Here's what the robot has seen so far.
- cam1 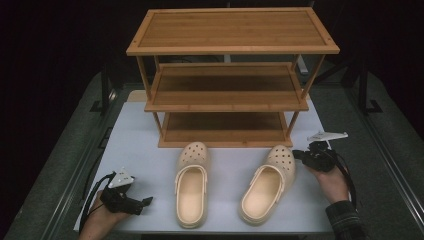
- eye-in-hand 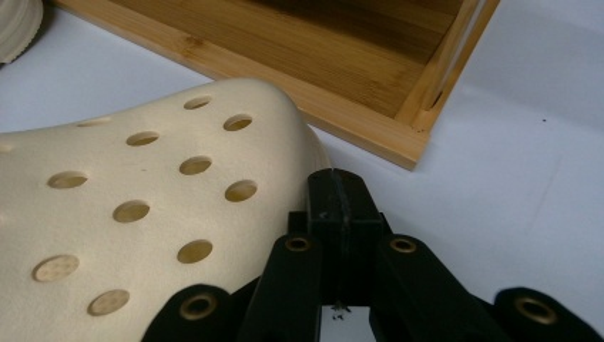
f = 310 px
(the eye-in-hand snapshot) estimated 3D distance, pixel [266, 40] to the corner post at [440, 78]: 0.121 meters.
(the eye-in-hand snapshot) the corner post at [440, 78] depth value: 0.158 meters.
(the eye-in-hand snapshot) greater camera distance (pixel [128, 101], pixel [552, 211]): Pixel [128, 101].
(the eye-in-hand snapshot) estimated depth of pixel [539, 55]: 0.196 meters.
